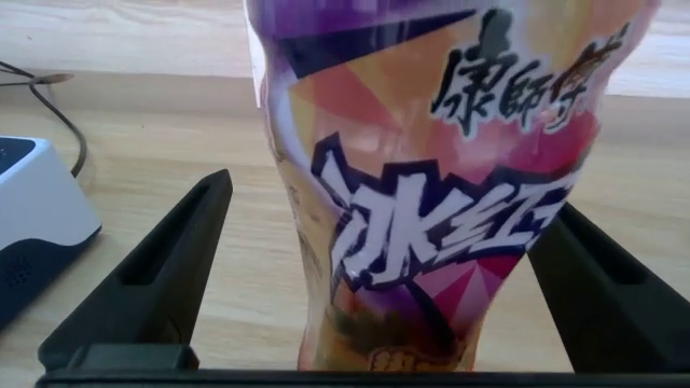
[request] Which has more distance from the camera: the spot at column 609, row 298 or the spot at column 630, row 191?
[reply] spot at column 630, row 191
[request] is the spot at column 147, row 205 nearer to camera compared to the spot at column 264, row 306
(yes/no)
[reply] No.
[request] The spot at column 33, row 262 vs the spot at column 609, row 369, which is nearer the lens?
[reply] spot at column 609, row 369
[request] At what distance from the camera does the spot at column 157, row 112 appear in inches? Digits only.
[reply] 15.2
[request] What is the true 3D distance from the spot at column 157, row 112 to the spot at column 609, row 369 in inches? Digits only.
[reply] 16.7
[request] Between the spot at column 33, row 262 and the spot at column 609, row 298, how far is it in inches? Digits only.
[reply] 9.3
